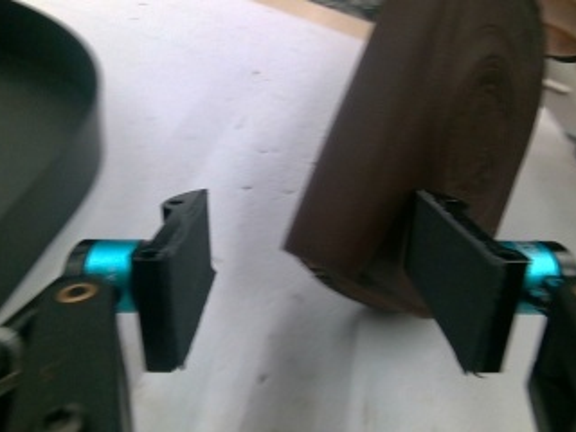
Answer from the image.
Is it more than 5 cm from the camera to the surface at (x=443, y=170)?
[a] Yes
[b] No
[a] Yes
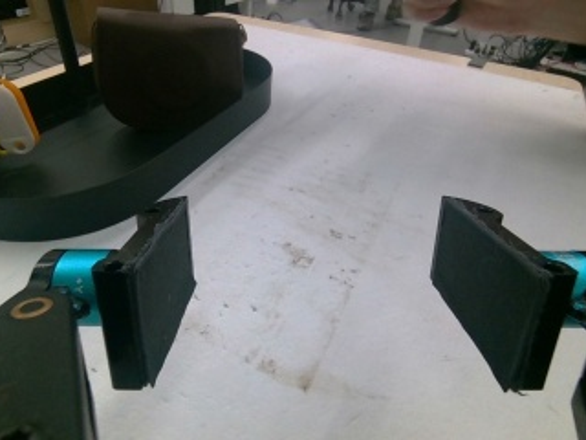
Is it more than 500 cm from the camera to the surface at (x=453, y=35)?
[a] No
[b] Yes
[a] No
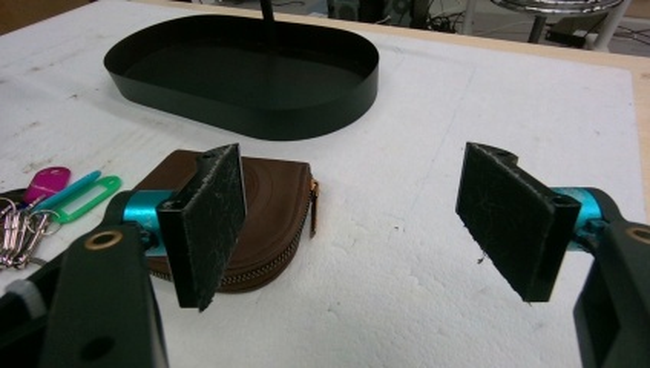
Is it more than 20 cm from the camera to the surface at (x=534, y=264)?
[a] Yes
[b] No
[b] No
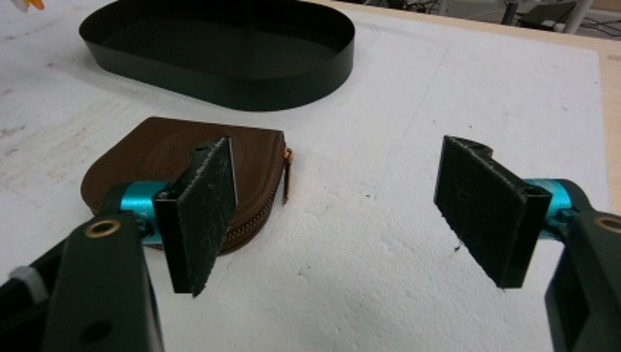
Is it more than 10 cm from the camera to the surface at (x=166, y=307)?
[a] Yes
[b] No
[a] Yes
